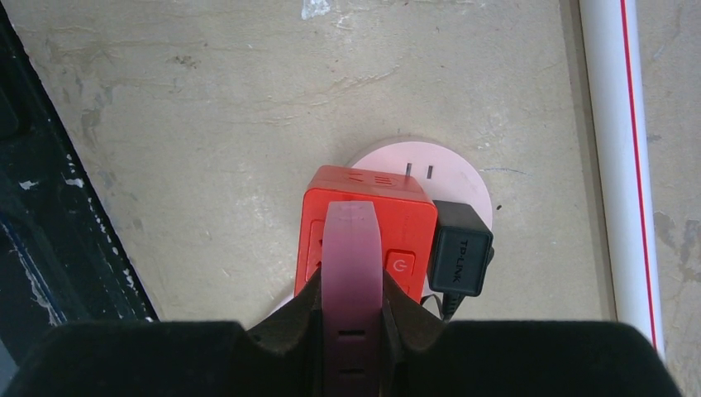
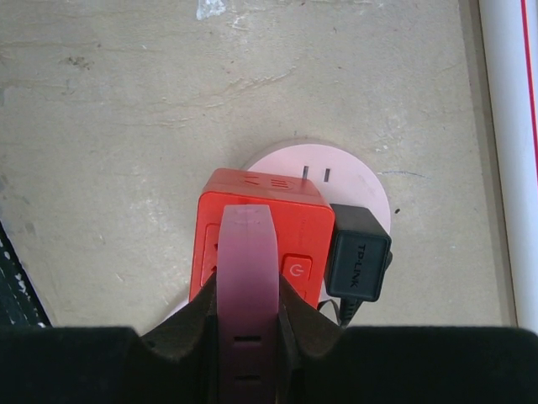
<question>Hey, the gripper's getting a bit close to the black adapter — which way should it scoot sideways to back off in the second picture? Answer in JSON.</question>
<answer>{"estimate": "left"}</answer>
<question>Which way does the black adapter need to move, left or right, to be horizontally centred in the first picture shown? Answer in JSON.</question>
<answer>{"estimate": "left"}</answer>
